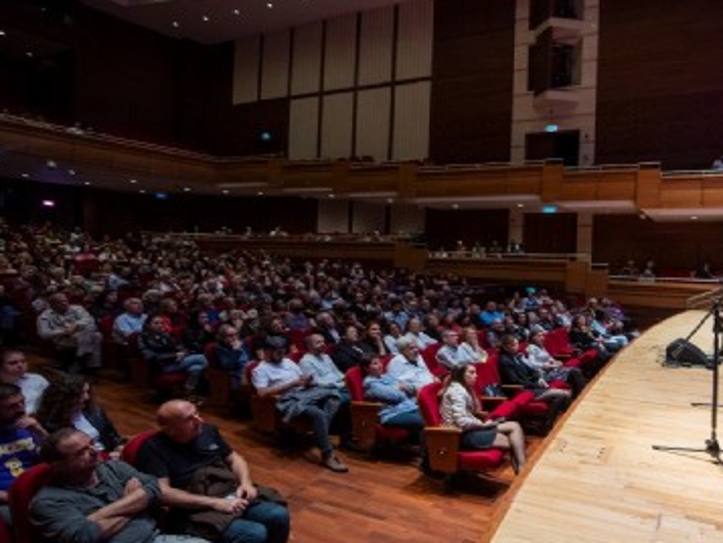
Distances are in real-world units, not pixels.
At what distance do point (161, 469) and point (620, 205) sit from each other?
1167 cm

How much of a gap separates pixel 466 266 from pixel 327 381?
8.37 metres

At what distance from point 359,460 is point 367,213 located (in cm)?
1368

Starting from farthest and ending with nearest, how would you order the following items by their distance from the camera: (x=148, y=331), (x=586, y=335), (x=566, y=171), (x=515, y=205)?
(x=515, y=205) > (x=566, y=171) > (x=586, y=335) > (x=148, y=331)

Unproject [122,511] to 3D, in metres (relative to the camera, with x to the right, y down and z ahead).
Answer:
(-0.89, 0.93, 2.48)

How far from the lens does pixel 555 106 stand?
14.1 metres

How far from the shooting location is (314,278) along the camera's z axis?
36.3 feet

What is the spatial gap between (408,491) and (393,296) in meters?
4.88

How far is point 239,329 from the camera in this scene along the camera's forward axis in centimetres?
636

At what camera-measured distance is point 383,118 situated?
17411 mm

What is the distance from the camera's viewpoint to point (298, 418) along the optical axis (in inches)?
183

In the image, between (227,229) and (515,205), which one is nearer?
(515,205)

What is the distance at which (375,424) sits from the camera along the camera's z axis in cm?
466

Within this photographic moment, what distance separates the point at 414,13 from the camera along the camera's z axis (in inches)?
659

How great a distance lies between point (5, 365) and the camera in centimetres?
349

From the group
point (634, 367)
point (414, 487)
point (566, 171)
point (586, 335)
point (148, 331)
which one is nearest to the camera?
point (414, 487)

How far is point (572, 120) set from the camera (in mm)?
13943

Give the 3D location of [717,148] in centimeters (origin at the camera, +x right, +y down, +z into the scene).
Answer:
(796, -274, 1171)

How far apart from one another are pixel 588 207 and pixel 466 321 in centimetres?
670

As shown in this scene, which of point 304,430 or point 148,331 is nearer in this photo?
point 304,430

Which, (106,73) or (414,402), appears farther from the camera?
(106,73)

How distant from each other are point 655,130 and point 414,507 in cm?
1200

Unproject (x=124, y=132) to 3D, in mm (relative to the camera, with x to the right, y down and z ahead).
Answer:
(-6578, -4003, 18001)
